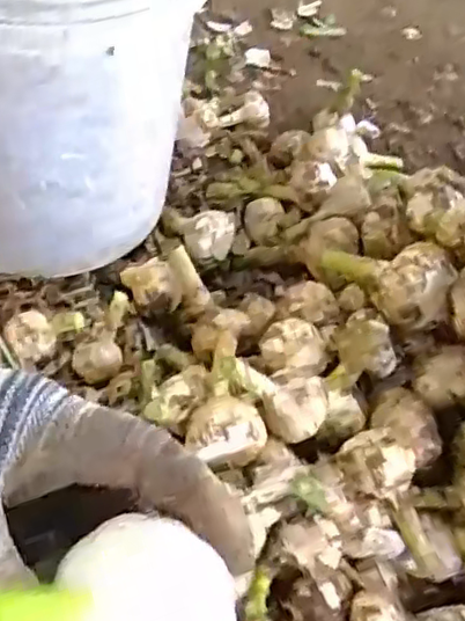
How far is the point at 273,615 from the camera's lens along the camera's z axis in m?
0.558

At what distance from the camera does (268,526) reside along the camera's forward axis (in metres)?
0.530

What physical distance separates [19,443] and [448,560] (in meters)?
0.440

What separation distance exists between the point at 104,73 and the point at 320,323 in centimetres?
28.2

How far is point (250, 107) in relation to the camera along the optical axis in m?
0.875

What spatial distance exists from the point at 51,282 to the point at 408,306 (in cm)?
32.6

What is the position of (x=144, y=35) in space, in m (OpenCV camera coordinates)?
(-0.063, -0.197, 0.490)

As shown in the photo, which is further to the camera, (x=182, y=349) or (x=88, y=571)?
(x=182, y=349)

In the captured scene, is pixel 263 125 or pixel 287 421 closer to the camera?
pixel 287 421

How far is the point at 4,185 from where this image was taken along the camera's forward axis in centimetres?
58.0

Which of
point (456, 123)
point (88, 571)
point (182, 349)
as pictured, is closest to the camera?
point (88, 571)

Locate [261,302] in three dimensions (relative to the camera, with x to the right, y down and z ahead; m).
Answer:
(0.026, -0.008, 0.677)

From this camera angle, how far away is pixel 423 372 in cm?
61.6

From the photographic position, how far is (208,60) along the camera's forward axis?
98.1 cm

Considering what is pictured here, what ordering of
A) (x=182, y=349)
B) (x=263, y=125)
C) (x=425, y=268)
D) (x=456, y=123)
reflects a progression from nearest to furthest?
(x=425, y=268)
(x=182, y=349)
(x=263, y=125)
(x=456, y=123)

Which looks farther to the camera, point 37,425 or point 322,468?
point 322,468

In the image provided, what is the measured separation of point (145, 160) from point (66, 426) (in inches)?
16.07

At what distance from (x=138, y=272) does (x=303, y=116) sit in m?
0.392

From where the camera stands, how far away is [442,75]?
1.036 m

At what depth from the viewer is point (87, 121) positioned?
53.4cm

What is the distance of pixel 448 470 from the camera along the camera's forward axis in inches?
23.05

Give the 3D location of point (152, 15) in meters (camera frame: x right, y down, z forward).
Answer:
(-0.056, -0.208, 0.483)

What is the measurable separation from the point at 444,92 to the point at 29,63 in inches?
28.14
